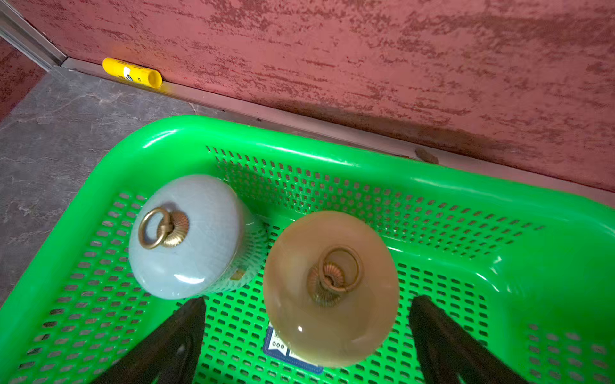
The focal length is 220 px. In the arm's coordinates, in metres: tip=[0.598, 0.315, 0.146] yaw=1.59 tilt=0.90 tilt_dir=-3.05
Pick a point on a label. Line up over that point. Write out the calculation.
Label: pixel (276, 349)
Spot straight below the gripper: (309, 308)
Error right in the image ≈ -0.037 m
Error up in the image ≈ -0.035 m
Image right, in the arm's axes = (cos(yaw), sin(yaw)) = (cos(1.59), sin(1.59)) = (-0.019, 1.000)
Image up, in the arm's axes = (-sin(yaw), cos(yaw)) = (-1.000, -0.019)
Move = error right × image right + error up × image up = -0.037 × (-0.019, 1.000) + (-0.035) × (-1.000, -0.019) = (0.036, -0.036) m
Target = tip + move = (0.598, 0.315) + (0.036, -0.036) = (0.634, 0.279) m
Distance to move = √(0.036² + (-0.036)²) = 0.051 m
Lined up already (within 0.02 m)? 0.051 ≥ 0.02, so no
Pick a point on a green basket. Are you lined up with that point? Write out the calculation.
Green basket: pixel (504, 248)
Spot straight below the gripper: (309, 308)
Error right in the image ≈ 0.146 m
Error up in the image ≈ 0.036 m
Image right, in the arm's axes = (cos(yaw), sin(yaw)) = (cos(1.59), sin(1.59)) = (-0.019, 1.000)
Image up, in the arm's axes = (-sin(yaw), cos(yaw)) = (-1.000, -0.019)
Move = error right × image right + error up × image up = 0.146 × (-0.019, 1.000) + 0.036 × (-1.000, -0.019) = (-0.039, 0.145) m
Target = tip + move = (0.598, 0.315) + (-0.039, 0.145) = (0.559, 0.460) m
Distance to move = √((-0.039)² + 0.145²) = 0.150 m
Lined up (within 0.02 m)? 0.150 ≥ 0.02, so no
